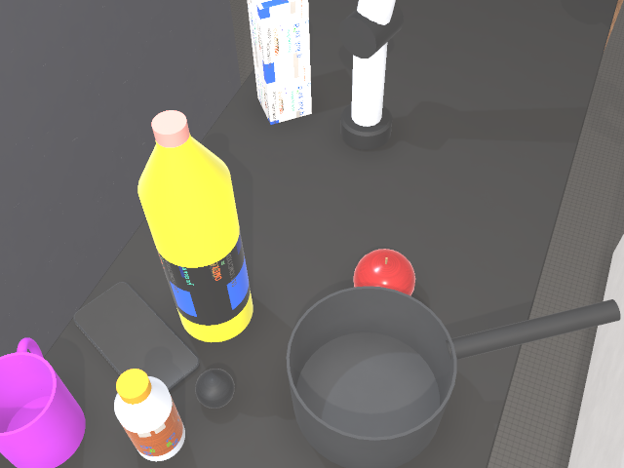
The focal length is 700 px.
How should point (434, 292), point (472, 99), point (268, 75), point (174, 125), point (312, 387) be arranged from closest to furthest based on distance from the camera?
point (174, 125) → point (312, 387) → point (434, 292) → point (268, 75) → point (472, 99)

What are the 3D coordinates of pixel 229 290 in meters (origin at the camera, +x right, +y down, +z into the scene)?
(-0.088, 0.060, 0.747)

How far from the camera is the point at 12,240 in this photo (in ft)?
3.839

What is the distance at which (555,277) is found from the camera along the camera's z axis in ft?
5.589

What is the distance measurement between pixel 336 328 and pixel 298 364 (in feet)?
0.206

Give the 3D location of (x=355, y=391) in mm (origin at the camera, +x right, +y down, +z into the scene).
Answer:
(48, 175, 772)

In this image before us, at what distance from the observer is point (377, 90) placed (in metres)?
0.932

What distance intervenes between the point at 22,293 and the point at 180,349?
57.1 centimetres

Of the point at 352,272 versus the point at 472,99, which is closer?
the point at 352,272

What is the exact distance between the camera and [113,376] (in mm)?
793

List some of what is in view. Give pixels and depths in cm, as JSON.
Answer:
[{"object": "mug", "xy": [27, 402], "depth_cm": 77.1}, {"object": "bottle", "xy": [196, 231], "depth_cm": 64.9}]

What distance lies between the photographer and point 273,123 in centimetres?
103.4

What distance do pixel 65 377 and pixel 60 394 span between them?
0.359ft

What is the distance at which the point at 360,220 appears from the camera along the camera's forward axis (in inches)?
36.31

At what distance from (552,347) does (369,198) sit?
855mm

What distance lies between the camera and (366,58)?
34.27 inches

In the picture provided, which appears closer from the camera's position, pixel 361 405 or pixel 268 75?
pixel 361 405

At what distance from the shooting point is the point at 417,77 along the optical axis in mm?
1093
